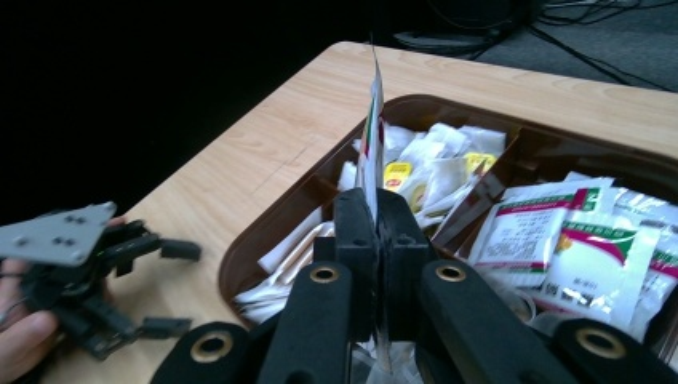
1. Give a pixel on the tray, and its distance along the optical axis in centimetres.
264,232, 29.3 centimetres
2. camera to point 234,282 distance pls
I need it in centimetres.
27.5
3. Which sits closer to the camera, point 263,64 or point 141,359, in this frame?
point 141,359
